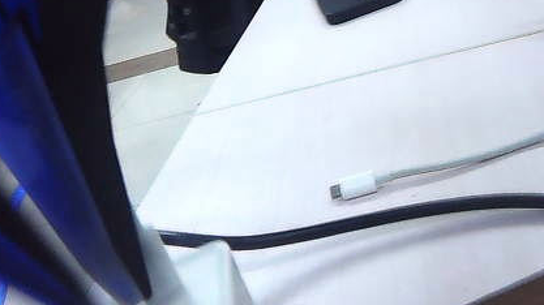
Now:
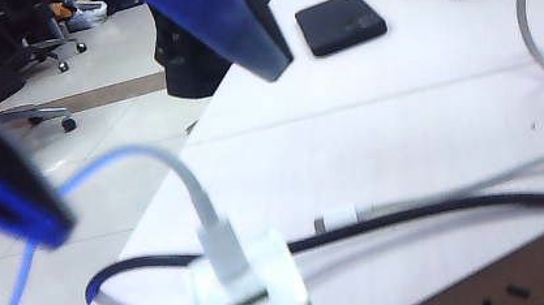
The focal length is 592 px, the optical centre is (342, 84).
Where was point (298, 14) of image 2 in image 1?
out of view
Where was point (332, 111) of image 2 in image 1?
[347, 78]
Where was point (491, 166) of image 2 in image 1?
[517, 131]
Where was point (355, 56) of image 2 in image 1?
[371, 23]
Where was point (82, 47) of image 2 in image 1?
hidden
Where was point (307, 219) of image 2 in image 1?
[323, 185]
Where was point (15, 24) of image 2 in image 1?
hidden
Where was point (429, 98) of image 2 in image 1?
[450, 63]
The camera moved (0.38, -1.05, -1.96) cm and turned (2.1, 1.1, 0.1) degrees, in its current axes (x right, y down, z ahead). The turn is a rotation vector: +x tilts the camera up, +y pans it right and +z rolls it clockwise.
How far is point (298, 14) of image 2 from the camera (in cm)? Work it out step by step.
Match in image 1: out of view, so can't triangulate
Depth by eye ≈ 72.4 cm
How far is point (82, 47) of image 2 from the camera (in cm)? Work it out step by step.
Match in image 1: hidden, so can't triangulate
Depth by eye ≈ 404.9 cm
